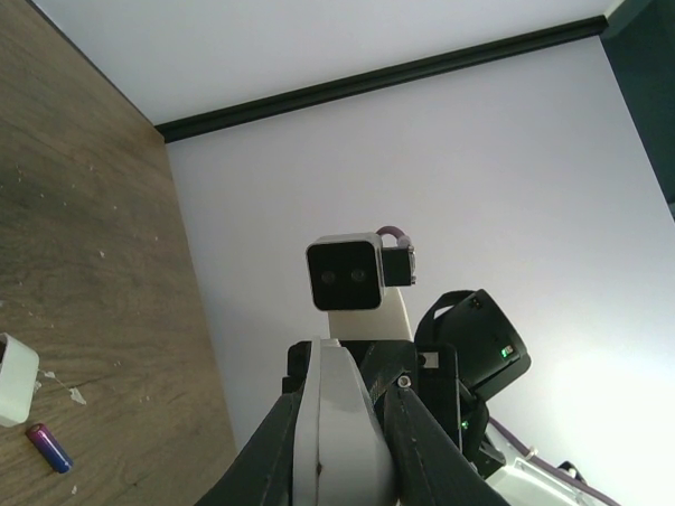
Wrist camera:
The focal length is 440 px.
[request] Is the distance from the camera to the spot at x=522, y=477 greater than the distance to the spot at x=534, y=199?
[reply] No
[request] Which is more close to camera, the spot at x=118, y=247 or the spot at x=356, y=266?
[reply] The spot at x=356, y=266
[request] Give the 3D distance separating the spot at x=522, y=477 and the spot at x=118, y=247.
[reply] 0.487 m
